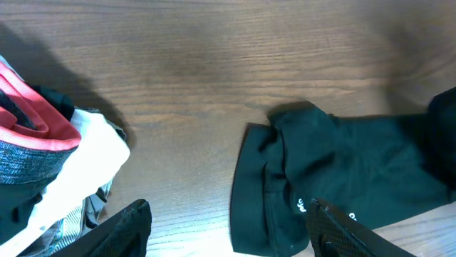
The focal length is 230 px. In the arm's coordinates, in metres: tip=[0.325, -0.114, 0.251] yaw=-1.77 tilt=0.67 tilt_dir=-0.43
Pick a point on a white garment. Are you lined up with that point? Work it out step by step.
White garment: pixel (92, 164)
Going straight down, the gripper lands at: (196, 183)
Gap right in the image ≈ -0.122 m
Gap up in the image ≈ 0.023 m
Image right, in the arm's axes = (cos(yaw), sin(yaw)) = (cos(-1.77), sin(-1.77)) = (-0.198, -0.980)
Image up, in the arm's axes = (-sin(yaw), cos(yaw)) = (0.980, -0.198)
Move = gap right × image right + gap up × image up = -0.122 × (-0.198, -0.980) + 0.023 × (0.980, -0.198) = (0.047, 0.115) m
Goal = tip + move = (0.325, -0.114) + (0.047, 0.115) = (0.372, 0.001) m
Length of the move = √(0.047² + 0.115²) = 0.124 m
Lined up (within 0.02 m)? 0.124 ≥ 0.02, so no
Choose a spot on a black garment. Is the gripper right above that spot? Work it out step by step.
Black garment: pixel (372, 164)
Going straight down, the gripper lands at: (196, 183)
Gap right in the image ≈ 0.271 m
Gap up in the image ≈ 0.030 m
Image right, in the arm's axes = (cos(yaw), sin(yaw)) = (cos(-1.77), sin(-1.77)) = (-0.198, -0.980)
Image up, in the arm's axes = (-sin(yaw), cos(yaw)) = (0.980, -0.198)
Move = gap right × image right + gap up × image up = 0.271 × (-0.198, -0.980) + 0.030 × (0.980, -0.198) = (-0.024, -0.272) m
Goal = tip + move = (0.325, -0.114) + (-0.024, -0.272) = (0.301, -0.386) m
Length of the move = √((-0.024)² + (-0.272)²) = 0.273 m
Lined up (within 0.02 m)? 0.273 ≥ 0.02, so no
